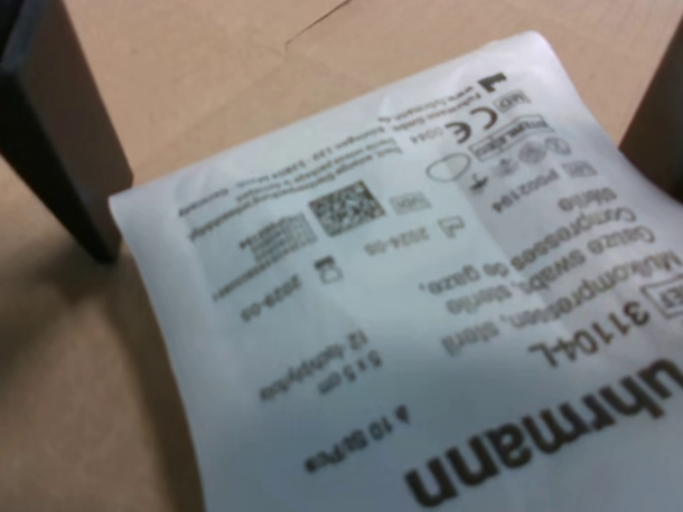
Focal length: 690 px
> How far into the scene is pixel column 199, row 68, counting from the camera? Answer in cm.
16.0
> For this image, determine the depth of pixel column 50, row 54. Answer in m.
0.086
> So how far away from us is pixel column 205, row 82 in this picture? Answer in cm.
15.7
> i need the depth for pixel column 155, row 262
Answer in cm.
10.4
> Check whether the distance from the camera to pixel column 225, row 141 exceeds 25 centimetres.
nope
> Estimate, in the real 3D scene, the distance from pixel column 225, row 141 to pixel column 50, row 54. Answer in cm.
5.9
